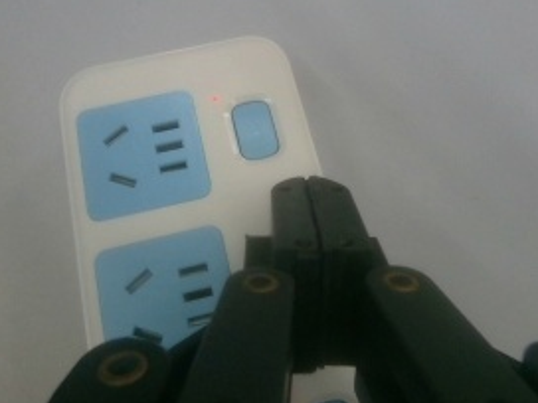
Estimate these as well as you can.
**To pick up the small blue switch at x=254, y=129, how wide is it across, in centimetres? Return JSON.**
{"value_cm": 1.1}

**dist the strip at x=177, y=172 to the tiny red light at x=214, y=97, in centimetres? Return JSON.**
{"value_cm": 2.6}

